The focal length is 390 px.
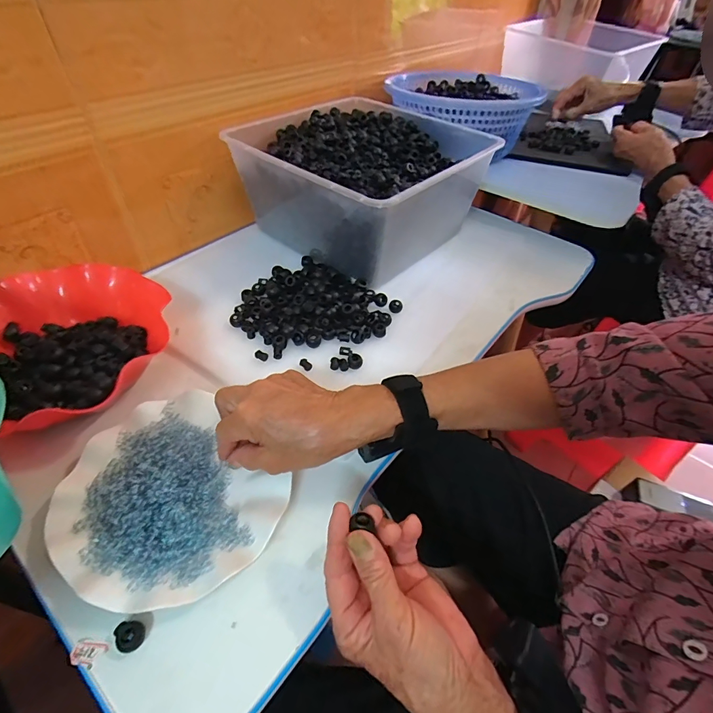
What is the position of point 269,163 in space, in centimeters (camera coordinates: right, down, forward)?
(-11.0, -24.4, 49.8)

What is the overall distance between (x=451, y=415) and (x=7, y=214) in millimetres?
507

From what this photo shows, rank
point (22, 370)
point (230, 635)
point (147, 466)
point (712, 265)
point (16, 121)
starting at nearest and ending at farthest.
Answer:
point (230, 635) < point (147, 466) < point (16, 121) < point (22, 370) < point (712, 265)

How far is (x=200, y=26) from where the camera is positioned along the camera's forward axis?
470 mm

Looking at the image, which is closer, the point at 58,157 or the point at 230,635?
the point at 230,635

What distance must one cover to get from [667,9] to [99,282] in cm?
263.3

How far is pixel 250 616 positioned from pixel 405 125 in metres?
0.682

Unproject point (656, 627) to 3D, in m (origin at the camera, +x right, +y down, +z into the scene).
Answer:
(0.210, 0.190, 0.276)

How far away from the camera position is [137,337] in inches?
17.00

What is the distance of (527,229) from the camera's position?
706 millimetres

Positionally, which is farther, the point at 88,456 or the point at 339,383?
the point at 339,383

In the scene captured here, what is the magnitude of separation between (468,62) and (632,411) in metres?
1.059

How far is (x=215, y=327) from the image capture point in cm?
47.8

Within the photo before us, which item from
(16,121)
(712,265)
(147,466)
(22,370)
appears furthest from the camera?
(712,265)

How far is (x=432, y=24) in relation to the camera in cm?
103.2

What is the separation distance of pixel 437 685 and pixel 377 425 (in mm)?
160

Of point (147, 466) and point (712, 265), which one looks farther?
point (712, 265)

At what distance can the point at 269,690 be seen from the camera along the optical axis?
0.864 feet

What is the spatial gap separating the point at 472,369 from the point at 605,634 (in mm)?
237

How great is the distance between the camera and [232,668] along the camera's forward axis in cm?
26.9

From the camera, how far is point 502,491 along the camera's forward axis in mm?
485

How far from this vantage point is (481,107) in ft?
2.055

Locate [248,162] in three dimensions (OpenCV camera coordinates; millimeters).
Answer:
(-146, -261, 532)
